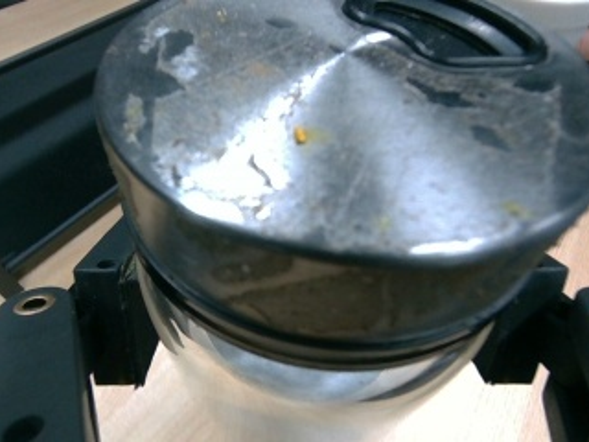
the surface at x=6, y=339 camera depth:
6.0 centimetres
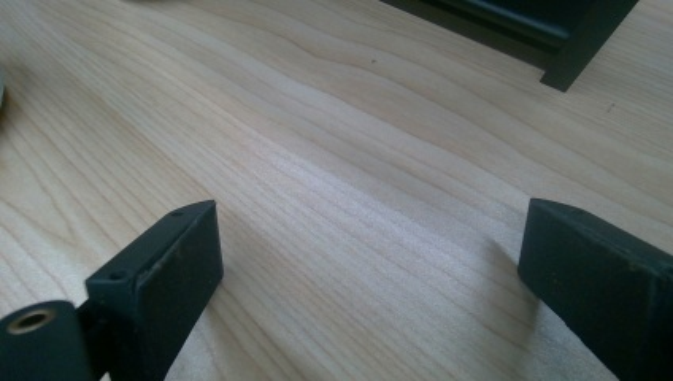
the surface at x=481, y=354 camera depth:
7.5 centimetres
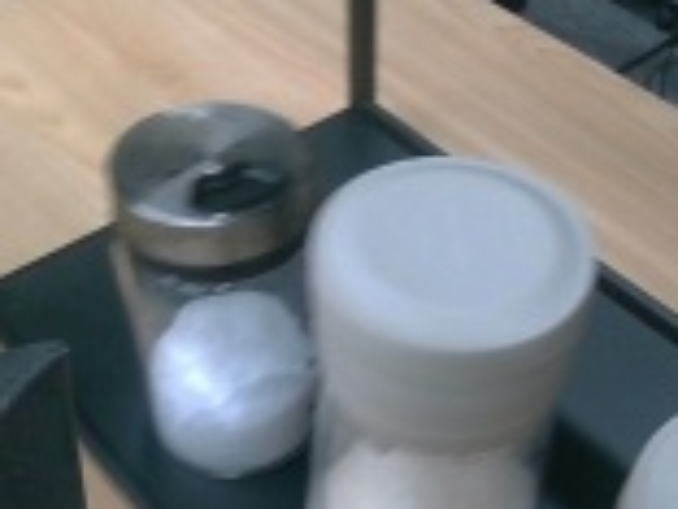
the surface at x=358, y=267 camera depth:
16.7 centimetres
